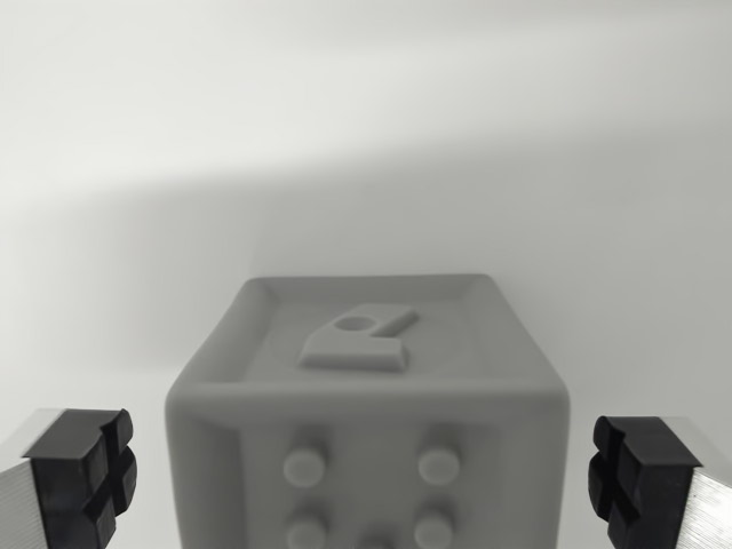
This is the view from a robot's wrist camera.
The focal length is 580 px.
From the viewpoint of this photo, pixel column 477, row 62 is 11.5 centimeters away.
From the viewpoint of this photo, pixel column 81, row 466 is 8.8 centimeters away.
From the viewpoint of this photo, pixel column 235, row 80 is 11.7 centimeters away.
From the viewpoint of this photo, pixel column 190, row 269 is 12.8 centimeters away.
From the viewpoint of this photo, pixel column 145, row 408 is 13.9 centimeters away.
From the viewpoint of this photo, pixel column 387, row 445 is 8.4 centimeters away.
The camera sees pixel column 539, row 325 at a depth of 13.2 centimeters.
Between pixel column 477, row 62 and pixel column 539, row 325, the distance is 5.8 centimeters.
